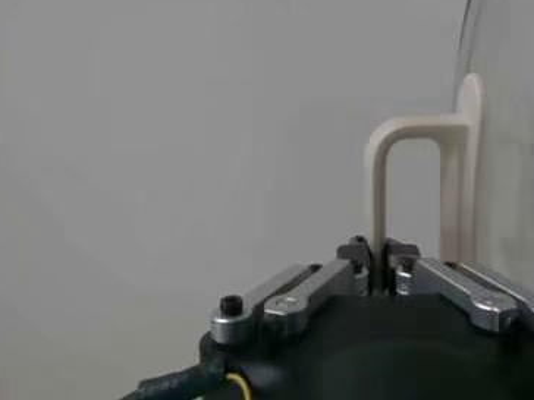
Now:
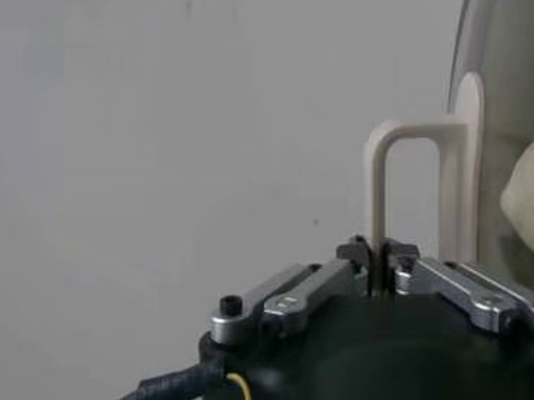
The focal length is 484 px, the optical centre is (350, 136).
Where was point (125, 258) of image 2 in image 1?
[194, 140]
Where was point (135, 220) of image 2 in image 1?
[211, 105]
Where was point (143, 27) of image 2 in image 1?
out of view
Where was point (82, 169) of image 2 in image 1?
[171, 47]
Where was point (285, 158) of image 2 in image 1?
[364, 71]
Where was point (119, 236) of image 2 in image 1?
[193, 118]
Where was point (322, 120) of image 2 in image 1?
[405, 41]
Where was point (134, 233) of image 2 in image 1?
[207, 118]
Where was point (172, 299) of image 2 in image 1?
[231, 188]
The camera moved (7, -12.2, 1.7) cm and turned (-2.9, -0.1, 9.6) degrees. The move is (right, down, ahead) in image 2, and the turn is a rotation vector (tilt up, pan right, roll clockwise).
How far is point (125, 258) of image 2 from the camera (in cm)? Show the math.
Match in image 1: (194, 140)
Lens distortion: small
With the camera's turn undone = (194, 140) rotated by (2.9, 0.1, -9.6) degrees = (196, 141)
Shift in y = 141 - 258 = -117 px
Pixels from centre = 141 - 136 = 5 px
Depth = (focal length * move down - pixels from centre * move ahead) / shift = (484 * (-12.2) - 5 * 1.7) / (-117) = (-5904.8 - 8.5) / (-117) = -5913.3 / (-117) = 50.5 cm
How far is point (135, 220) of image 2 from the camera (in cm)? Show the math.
Match in image 1: (211, 105)
Lens distortion: small
With the camera's turn undone = (211, 105) rotated by (2.9, 0.1, -9.6) degrees = (206, 104)
Shift in y = 104 - 220 = -116 px
Pixels from centre = 104 - 136 = -32 px
Depth = (focal length * move down - pixels from centre * move ahead) / shift = (484 * (-12.2) - (-32) * 1.7) / (-116) = (-5904.8 - (-54.4)) / (-116) = -5850.4 / (-116) = 50.4 cm
